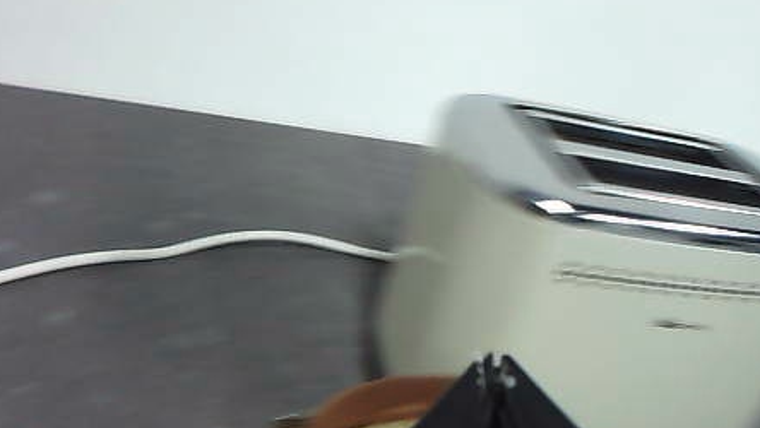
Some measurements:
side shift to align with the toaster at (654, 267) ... 7.9 centimeters right
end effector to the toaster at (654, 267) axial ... 23.7 centimeters
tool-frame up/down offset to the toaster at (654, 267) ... 8.2 centimeters down
